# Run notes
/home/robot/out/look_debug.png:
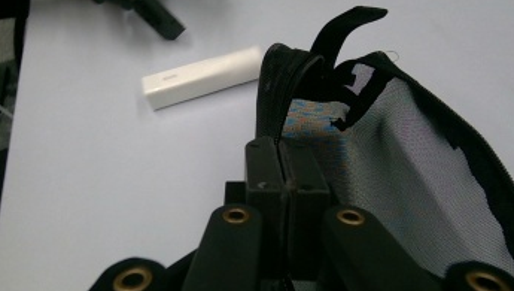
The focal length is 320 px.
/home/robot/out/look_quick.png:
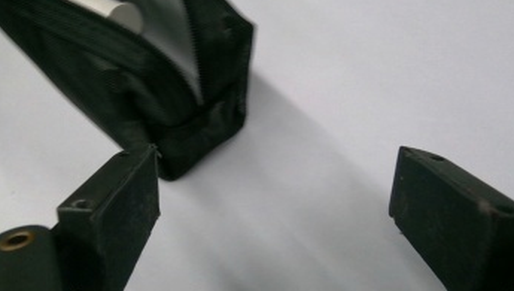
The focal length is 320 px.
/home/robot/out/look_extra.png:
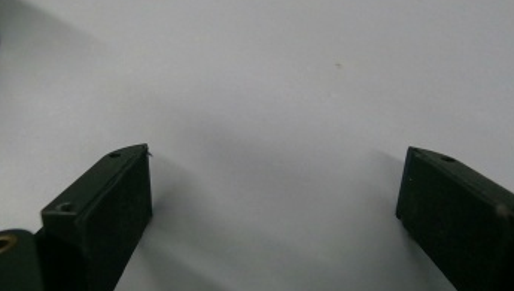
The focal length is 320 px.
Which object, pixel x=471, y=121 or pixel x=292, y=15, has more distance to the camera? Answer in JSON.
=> {"answer": "pixel x=292, y=15"}
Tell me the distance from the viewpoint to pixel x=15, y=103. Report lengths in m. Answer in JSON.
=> {"answer_m": 0.118}
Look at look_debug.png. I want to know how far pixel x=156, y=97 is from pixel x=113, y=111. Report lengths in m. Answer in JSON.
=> {"answer_m": 0.041}
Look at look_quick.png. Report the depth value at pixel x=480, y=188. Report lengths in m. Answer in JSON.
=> {"answer_m": 0.074}
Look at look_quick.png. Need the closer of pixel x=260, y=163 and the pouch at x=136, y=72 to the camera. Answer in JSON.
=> {"answer": "pouch at x=136, y=72"}
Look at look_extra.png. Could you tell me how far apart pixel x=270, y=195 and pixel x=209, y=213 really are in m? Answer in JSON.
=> {"answer_m": 0.021}
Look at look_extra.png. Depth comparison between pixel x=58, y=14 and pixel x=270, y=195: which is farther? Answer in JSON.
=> {"answer": "pixel x=58, y=14"}
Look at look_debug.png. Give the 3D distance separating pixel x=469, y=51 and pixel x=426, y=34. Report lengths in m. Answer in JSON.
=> {"answer_m": 0.034}
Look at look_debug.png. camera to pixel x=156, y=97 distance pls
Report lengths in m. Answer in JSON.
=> {"answer_m": 0.226}
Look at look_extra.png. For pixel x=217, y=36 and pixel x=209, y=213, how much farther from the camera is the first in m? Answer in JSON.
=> {"answer_m": 0.035}
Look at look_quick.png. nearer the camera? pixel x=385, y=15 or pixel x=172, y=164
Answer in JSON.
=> {"answer": "pixel x=172, y=164"}
